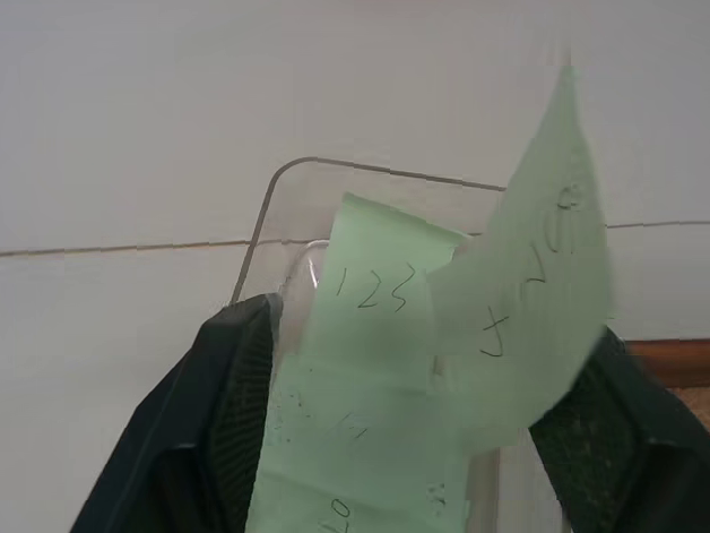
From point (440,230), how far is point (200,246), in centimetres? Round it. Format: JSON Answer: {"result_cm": 11}
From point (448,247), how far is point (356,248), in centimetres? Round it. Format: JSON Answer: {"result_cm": 4}
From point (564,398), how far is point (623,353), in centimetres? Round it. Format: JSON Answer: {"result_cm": 1}
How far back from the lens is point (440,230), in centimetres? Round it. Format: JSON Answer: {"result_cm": 18}
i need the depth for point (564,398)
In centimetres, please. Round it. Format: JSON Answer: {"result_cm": 7}
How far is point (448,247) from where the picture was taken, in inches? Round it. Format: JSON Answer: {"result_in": 7}
